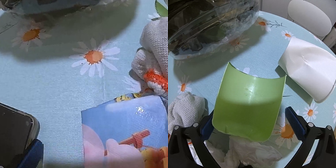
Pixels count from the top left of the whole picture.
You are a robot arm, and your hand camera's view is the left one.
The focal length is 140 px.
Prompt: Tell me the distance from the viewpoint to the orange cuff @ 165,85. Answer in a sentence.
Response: Seen from the camera, the orange cuff @ 165,85 lies at a depth of 0.089 meters.

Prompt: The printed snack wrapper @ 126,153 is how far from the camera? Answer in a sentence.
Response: In this image, the depth of the printed snack wrapper @ 126,153 is roughly 0.066 meters.

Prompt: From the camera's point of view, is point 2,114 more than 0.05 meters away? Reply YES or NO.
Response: YES

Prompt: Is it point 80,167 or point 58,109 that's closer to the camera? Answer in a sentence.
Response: Measured from the camera, the closer of point 80,167 and point 58,109 is point 80,167.

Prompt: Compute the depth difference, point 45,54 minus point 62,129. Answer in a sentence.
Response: From the viewpoint, point 45,54 is farther than point 62,129 by approximately 0.042 meters.

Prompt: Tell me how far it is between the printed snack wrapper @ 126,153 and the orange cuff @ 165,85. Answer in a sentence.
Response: The real-world distance between the printed snack wrapper @ 126,153 and the orange cuff @ 165,85 is approximately 0.058 meters.

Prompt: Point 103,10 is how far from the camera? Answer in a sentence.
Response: Point 103,10 lies at roughly 0.189 meters from the camera.

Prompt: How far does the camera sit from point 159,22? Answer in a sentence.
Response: The camera is separated from point 159,22 by 0.100 meters.

